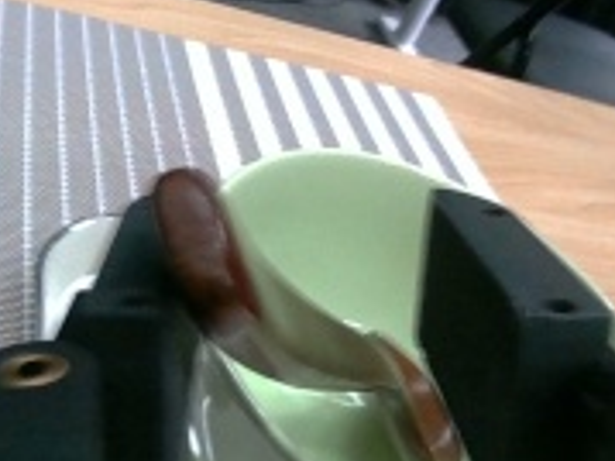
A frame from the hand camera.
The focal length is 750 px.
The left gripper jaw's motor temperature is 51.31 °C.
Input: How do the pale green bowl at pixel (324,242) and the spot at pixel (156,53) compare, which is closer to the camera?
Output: the pale green bowl at pixel (324,242)
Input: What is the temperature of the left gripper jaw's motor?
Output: The left gripper jaw's motor is at 51.31 °C.
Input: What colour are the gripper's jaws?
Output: Black
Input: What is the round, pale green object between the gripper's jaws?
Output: A bowl
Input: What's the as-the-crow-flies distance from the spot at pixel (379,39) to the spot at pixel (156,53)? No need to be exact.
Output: 1.8 meters
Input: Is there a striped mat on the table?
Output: Yes, there is.
